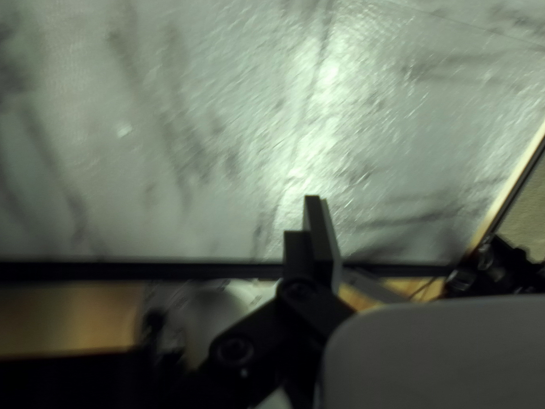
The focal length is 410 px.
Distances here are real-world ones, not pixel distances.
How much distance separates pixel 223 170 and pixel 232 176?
0.039ft

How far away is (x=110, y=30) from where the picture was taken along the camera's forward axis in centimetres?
32.1

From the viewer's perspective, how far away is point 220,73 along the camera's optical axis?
36.5 centimetres

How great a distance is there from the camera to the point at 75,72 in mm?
331

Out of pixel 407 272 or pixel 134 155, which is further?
pixel 407 272

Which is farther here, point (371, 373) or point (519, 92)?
point (519, 92)

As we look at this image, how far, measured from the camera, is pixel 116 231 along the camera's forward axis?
42.6 cm

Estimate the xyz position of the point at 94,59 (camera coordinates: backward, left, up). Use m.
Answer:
(-0.330, 0.141, 0.114)

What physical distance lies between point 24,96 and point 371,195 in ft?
1.194

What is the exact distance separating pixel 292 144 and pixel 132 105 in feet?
0.520

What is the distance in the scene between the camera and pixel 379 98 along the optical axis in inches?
16.72

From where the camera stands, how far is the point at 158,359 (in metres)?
0.545

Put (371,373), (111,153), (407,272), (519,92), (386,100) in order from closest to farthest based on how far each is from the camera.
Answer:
(371,373) < (111,153) < (386,100) < (519,92) < (407,272)

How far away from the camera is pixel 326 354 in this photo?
78mm

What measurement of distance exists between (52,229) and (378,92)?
351 mm

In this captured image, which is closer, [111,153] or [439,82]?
[111,153]

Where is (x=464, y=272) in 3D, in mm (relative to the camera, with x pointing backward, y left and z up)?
(-617, -287, -102)

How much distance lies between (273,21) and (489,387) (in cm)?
34.2

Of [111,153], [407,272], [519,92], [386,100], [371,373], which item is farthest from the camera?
[407,272]

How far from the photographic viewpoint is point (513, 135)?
0.506 meters

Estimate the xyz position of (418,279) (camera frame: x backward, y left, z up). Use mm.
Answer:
(-599, -212, -108)

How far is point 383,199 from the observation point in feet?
1.659

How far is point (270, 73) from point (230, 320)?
0.859 ft
